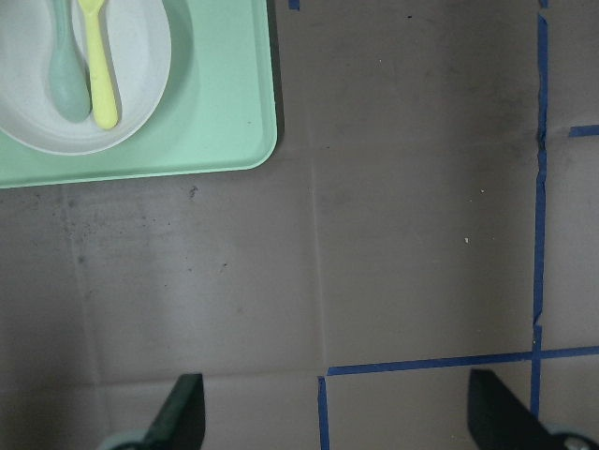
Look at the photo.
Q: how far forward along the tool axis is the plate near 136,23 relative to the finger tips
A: About 26.8 centimeters.
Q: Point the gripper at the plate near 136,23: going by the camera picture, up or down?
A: It has to go up to point at the plate near 136,23.
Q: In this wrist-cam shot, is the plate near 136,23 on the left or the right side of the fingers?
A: Going by the photo, left.
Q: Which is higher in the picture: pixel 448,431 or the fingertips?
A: In the picture, the fingertips appear higher than pixel 448,431.
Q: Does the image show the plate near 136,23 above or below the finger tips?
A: The plate near 136,23 appears above the finger tips in the image.
